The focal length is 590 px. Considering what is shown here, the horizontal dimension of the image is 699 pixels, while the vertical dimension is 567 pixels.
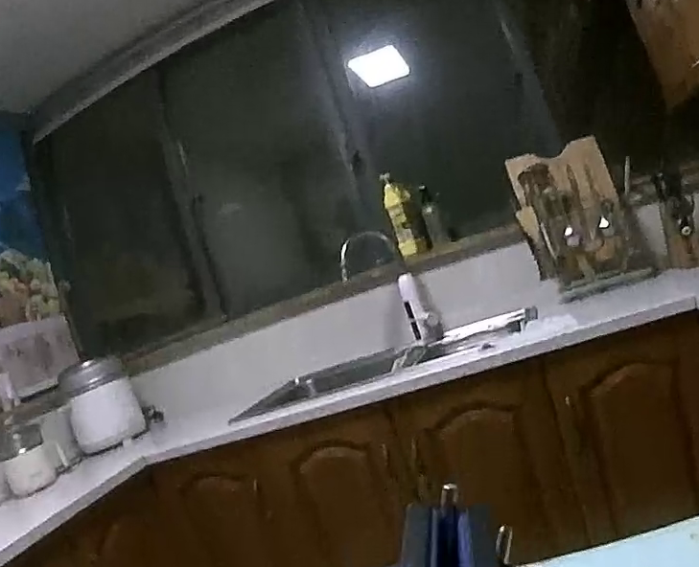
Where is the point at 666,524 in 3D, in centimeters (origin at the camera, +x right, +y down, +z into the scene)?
(71.9, 54.1, 112.7)

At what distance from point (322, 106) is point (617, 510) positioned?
1.589m

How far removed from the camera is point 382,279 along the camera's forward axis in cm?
180.3

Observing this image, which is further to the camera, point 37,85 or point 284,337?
point 37,85

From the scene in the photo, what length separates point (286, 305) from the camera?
192.2 centimetres

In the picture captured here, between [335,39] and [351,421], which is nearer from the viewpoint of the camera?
[351,421]

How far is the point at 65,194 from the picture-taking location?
234.5 cm

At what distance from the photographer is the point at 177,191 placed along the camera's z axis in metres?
2.204

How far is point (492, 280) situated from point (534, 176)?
354mm

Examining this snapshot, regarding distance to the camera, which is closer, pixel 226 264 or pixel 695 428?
pixel 695 428

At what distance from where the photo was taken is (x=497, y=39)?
6.009 ft

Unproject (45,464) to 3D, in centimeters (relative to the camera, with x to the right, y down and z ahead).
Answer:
(-90.5, 48.6, 150.5)

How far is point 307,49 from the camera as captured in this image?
203.4 cm

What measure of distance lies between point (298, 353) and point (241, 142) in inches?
32.18

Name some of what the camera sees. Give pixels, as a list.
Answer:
- thin metal chopstick (447, 493)

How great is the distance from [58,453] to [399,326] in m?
1.129

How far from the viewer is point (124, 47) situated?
2.172 metres

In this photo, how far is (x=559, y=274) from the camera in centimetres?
150.0
